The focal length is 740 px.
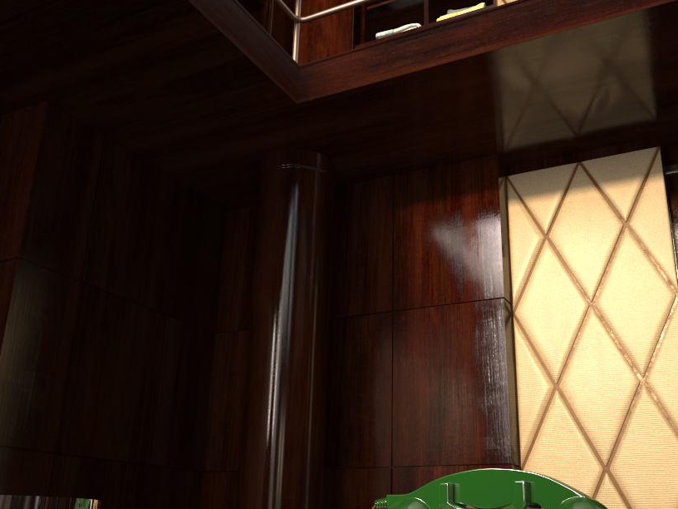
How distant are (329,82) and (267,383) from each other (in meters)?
1.10

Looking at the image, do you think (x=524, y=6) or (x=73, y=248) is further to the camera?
(x=73, y=248)

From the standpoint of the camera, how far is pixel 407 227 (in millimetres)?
3055

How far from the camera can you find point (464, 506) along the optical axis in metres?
0.57

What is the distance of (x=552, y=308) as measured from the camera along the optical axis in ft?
8.97

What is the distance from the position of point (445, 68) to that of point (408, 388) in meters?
1.19

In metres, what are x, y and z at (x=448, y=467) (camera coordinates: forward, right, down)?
(2.63, 0.40, 0.77)

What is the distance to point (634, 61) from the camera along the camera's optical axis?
2371 millimetres

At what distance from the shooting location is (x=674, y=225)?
9.01 ft

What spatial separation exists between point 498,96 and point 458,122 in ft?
0.72

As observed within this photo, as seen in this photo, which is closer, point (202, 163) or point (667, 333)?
point (667, 333)

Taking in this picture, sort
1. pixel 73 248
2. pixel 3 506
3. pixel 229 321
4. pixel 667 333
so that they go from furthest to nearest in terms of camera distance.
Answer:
pixel 229 321 > pixel 73 248 > pixel 667 333 > pixel 3 506

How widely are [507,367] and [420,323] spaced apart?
39cm

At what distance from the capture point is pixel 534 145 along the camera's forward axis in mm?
2897

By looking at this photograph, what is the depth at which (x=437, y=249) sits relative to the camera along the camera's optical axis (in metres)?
2.95

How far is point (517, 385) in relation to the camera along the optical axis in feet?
8.86

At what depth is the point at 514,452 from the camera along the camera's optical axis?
2580 millimetres

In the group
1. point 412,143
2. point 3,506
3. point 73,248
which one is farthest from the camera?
point 412,143

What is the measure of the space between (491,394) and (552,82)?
43.9 inches

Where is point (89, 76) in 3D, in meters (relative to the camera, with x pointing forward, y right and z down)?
(2.57, -0.85, -0.61)

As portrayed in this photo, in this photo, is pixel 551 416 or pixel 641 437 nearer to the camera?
pixel 641 437

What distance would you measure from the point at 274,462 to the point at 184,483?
0.66 m

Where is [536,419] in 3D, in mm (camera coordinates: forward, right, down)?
(2625, 714, 597)
